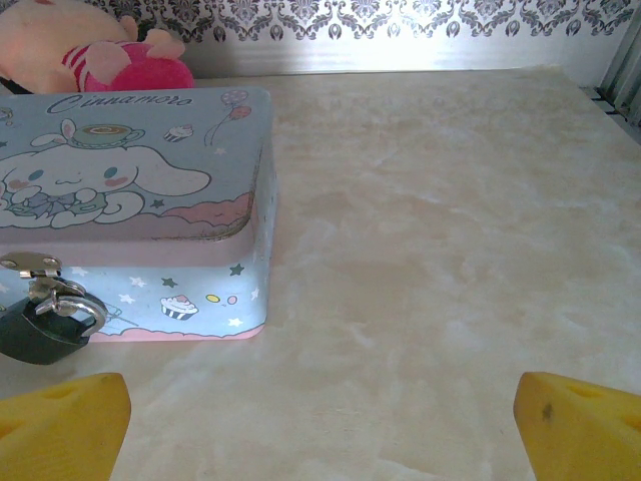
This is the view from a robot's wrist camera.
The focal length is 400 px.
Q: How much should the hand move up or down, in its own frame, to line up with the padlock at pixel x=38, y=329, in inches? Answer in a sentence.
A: The TCP, moving up or down in the end effector's frame to center on the padlock at pixel x=38, y=329, needs to go 1.4 inches down.
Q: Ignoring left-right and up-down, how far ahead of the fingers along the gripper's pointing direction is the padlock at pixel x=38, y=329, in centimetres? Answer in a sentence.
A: The gripper's remaining advance to be level with the padlock at pixel x=38, y=329 is 6.9 centimetres.
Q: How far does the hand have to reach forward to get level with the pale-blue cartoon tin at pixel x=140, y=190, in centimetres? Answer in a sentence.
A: The forward offset of the pale-blue cartoon tin at pixel x=140, y=190 from the gripper's fingertips along the gripper's axis is 9.2 centimetres.
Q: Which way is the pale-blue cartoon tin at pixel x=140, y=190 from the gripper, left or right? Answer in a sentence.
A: From the hand's current position, the pale-blue cartoon tin at pixel x=140, y=190 is to the left.
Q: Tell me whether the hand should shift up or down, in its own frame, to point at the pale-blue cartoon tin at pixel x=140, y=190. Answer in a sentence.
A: In the gripper's frame, pointing straight at the pale-blue cartoon tin at pixel x=140, y=190 requires the gripper to move up.
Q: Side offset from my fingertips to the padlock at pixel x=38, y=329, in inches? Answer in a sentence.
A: The lateral shift required before the jaws line up with the padlock at pixel x=38, y=329 is 4.9 inches to the left.
